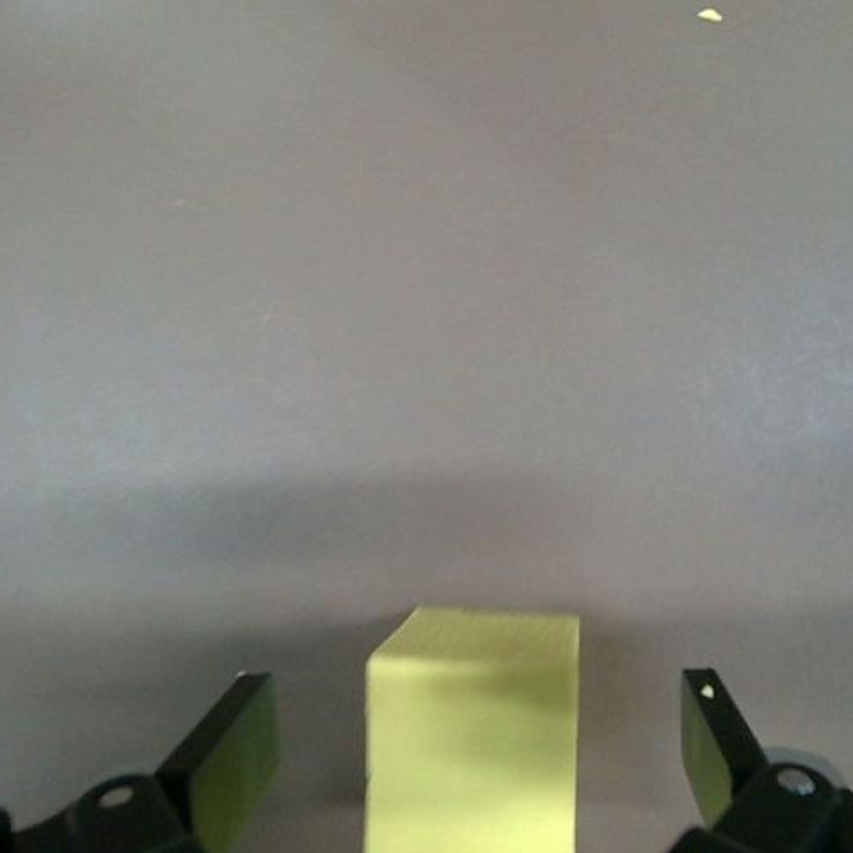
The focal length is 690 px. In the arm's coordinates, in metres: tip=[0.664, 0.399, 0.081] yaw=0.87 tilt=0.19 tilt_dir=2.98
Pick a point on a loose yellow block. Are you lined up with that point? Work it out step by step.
Loose yellow block: at (471, 727)
Spot straight below the gripper: (509, 624)
Offset right in the image ~ -0.008 m
Offset up in the image ~ -0.022 m
Image right, in the arm's axes = (cos(yaw), sin(yaw)) = (cos(0.87), sin(0.87)) = (0.645, 0.764)
Image up, in the arm's axes = (-sin(yaw), cos(yaw)) = (-0.764, 0.645)
Move = offset right * image right + offset up * image up = -0.008 * (0.645, 0.764) + (-0.022) * (-0.764, 0.645) = (0.012, -0.020) m
Target = tip + move = (0.664, 0.399) + (0.012, -0.020) = (0.676, 0.379) m
Length of the move = sqrt(0.012**2 + (-0.020)**2) = 0.023 m
Lined up (within 0.02 m)? 0.023 >= 0.02, so no
